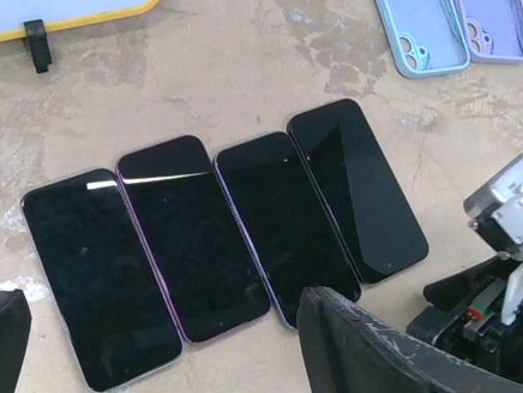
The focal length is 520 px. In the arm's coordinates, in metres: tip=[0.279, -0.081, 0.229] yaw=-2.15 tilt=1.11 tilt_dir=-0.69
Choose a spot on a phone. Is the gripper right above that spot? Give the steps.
Phone: at (104, 287)
Where the gripper would land: (112, 329)
Offset right in the picture: about -0.006 m
Offset up in the picture: about 0.028 m
Picture right, in the arm's axes = (cos(yaw), sin(yaw)) = (cos(-2.15), sin(-2.15)) = (-0.547, -0.837)
Picture up, in the arm's axes = (-sin(yaw), cos(yaw)) = (0.837, -0.547)
Move = offset right * picture right + offset up * picture up = -0.006 * (-0.547, -0.837) + 0.028 * (0.837, -0.547) = (0.027, -0.010) m
Goal = tip + move = (0.279, -0.081) + (0.027, -0.010) = (0.306, -0.091) m
Length of the move = sqrt(0.027^2 + (-0.010)^2) = 0.029 m
Lined up (within 0.02 m)? 0.029 >= 0.02, so no
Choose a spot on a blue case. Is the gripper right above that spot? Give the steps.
Blue case: at (422, 27)
Where the gripper would land: (112, 329)
Offset right in the picture: about 0.272 m
Offset up in the picture: about 0.273 m
Picture right, in the arm's axes = (cos(yaw), sin(yaw)) = (cos(-2.15), sin(-2.15)) = (-0.547, -0.837)
Picture up, in the arm's axes = (-sin(yaw), cos(yaw)) = (0.837, -0.547)
Move = offset right * picture right + offset up * picture up = 0.272 * (-0.547, -0.837) + 0.273 * (0.837, -0.547) = (0.080, -0.377) m
Goal = tip + move = (0.279, -0.081) + (0.080, -0.377) = (0.359, -0.458) m
Length of the move = sqrt(0.080^2 + (-0.377)^2) = 0.385 m
Lined up (within 0.02 m)? 0.385 >= 0.02, so no
